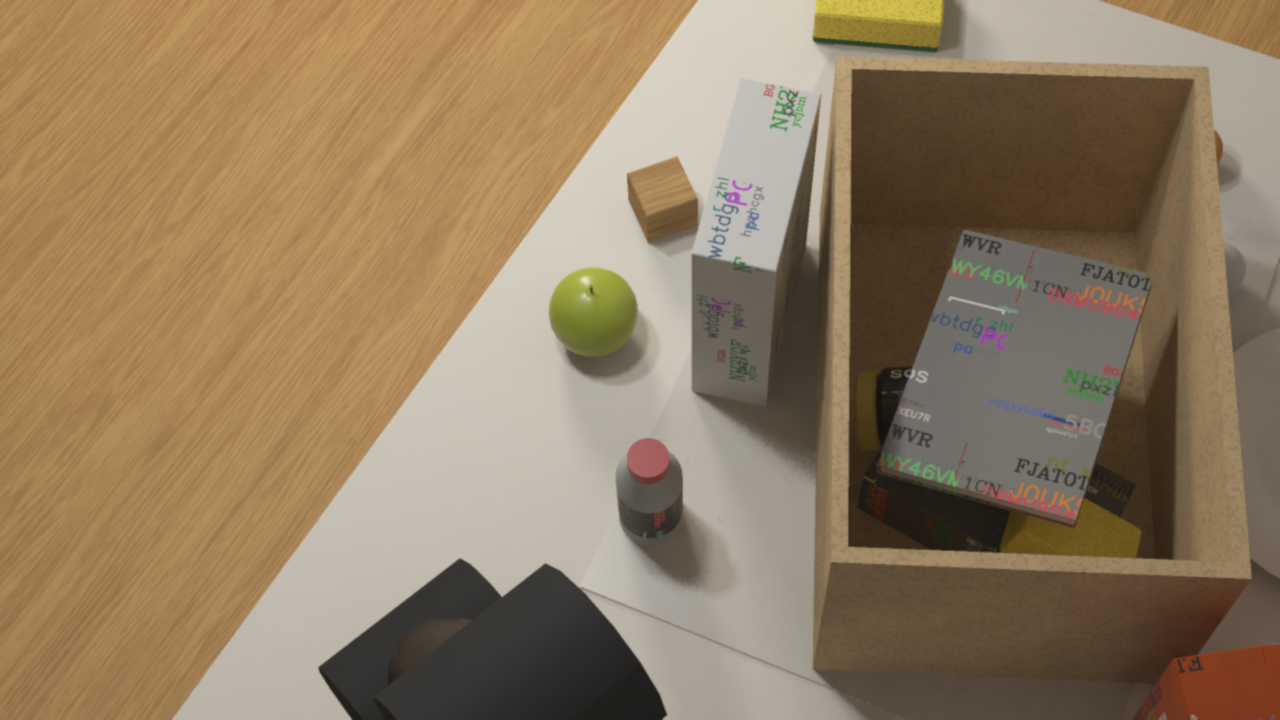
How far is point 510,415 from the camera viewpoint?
157.4cm

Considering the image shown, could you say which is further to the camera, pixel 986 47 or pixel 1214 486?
pixel 986 47

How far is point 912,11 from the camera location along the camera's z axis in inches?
66.13

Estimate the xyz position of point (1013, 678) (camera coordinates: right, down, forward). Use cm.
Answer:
(26.8, 22.9, 147.1)

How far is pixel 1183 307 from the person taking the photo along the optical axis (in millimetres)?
1441

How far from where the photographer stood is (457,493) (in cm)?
154.7

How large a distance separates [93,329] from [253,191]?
253 mm

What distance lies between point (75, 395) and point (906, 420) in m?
1.267

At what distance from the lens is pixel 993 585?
4.276 feet

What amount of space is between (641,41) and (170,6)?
1.968ft

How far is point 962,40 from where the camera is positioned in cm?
171.4

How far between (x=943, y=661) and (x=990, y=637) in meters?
0.062

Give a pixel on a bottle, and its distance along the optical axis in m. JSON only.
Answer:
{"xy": [649, 493], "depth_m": 1.447}

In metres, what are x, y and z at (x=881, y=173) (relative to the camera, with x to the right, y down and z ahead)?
(0.185, -0.143, 1.566)

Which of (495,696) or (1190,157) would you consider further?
(1190,157)

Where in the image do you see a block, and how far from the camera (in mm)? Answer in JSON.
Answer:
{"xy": [662, 199], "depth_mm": 1606}

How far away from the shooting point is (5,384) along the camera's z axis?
7.758 ft

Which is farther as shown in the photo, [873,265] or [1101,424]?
[873,265]

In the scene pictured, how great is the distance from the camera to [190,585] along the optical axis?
2251 mm
